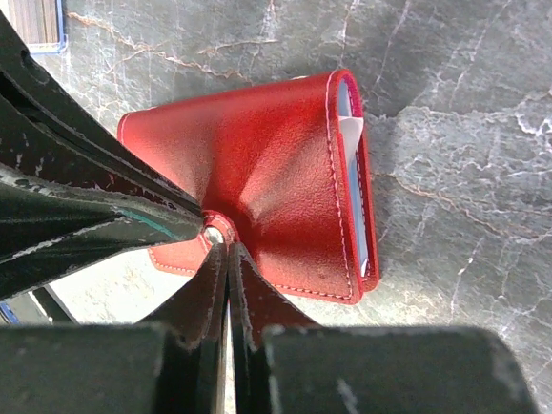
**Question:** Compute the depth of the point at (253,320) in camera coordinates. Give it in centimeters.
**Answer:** about 7.9 centimeters

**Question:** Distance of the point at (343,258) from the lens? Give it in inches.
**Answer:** about 5.3 inches

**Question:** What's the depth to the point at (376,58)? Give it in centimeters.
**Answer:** about 12.8 centimeters

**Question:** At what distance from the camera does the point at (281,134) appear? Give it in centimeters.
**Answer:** about 13.1 centimeters

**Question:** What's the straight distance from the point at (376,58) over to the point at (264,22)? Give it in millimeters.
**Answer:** about 42 millimeters

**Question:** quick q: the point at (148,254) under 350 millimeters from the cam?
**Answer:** yes

